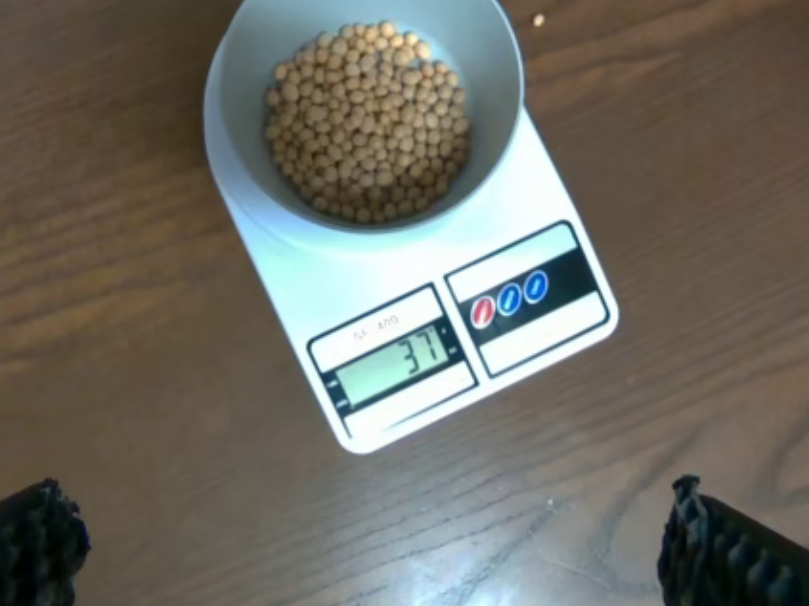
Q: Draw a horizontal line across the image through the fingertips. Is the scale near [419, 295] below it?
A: No.
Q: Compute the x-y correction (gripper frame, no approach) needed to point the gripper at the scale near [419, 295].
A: 2.1 cm right; 5.3 cm down.
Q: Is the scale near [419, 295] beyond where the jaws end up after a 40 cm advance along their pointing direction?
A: No.
